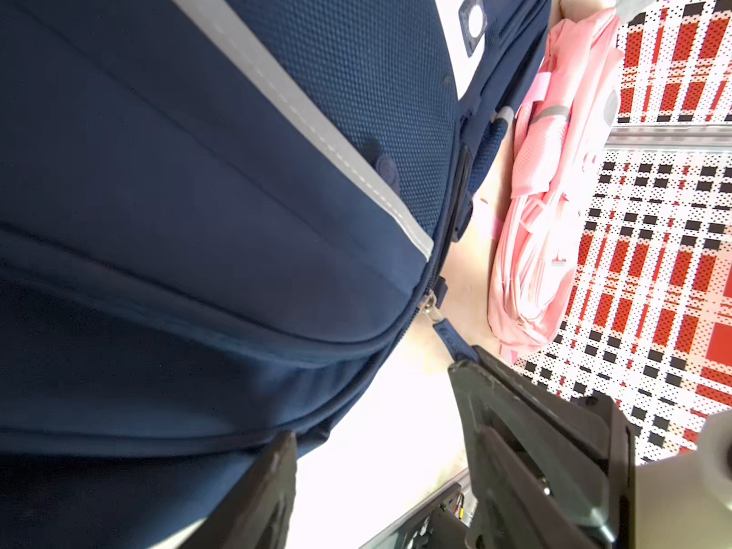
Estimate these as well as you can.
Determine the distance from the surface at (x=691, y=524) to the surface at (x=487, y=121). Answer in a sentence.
Measured in 3D, the distance from the surface at (x=691, y=524) to the surface at (x=487, y=121) is 22.6 cm.
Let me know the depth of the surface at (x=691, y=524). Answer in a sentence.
The surface at (x=691, y=524) appears at a camera distance of 11.7 cm.
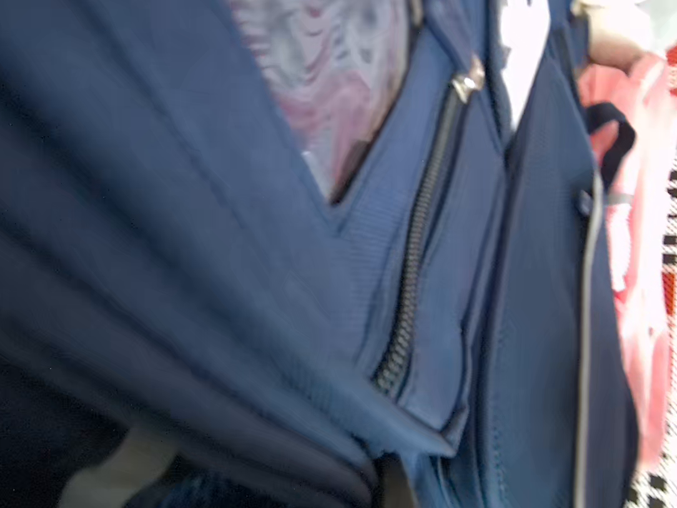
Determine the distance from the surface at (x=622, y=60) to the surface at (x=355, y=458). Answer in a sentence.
Measured in 3D, the distance from the surface at (x=622, y=60) to the surface at (x=355, y=458) is 47.4 cm.
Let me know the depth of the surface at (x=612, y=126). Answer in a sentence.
The surface at (x=612, y=126) appears at a camera distance of 31.9 cm.
